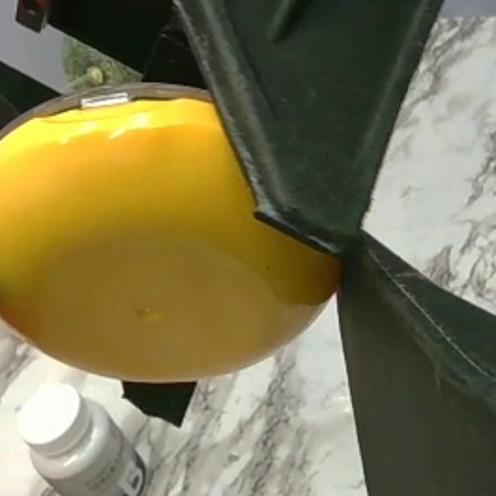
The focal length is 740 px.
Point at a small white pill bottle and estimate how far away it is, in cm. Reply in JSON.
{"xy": [81, 453], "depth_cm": 40.8}
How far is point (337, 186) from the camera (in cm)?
10.9
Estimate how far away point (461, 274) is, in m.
0.490
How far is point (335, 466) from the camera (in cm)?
41.8
